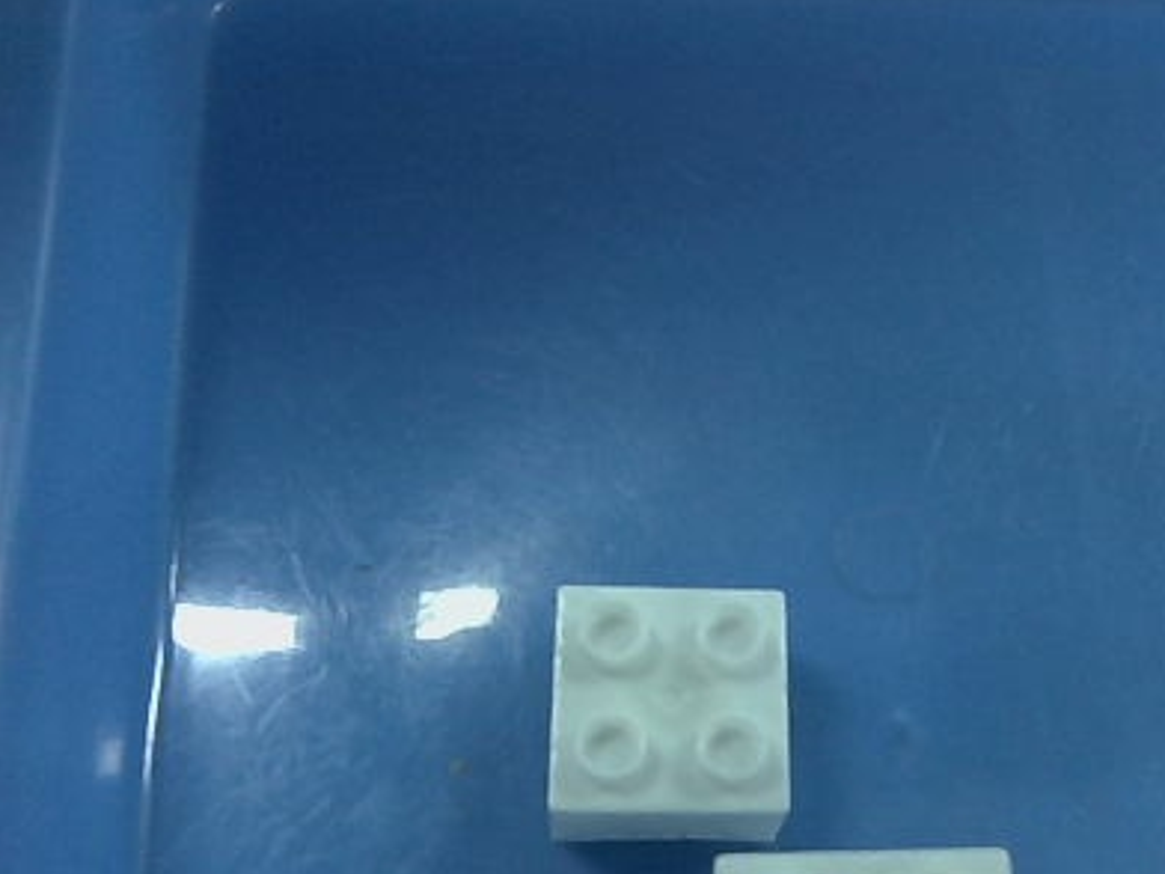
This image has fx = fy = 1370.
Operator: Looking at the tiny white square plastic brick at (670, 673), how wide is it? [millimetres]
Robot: 31 mm
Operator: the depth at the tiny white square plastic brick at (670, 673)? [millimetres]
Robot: 188 mm
